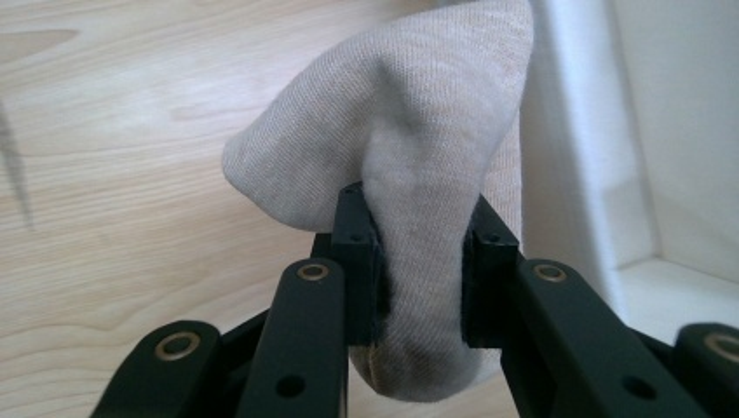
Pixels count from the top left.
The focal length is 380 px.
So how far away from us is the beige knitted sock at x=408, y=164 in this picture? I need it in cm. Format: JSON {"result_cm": 8.5}
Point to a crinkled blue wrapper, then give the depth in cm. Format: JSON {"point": null, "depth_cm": null}
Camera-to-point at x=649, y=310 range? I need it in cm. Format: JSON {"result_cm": 23.0}
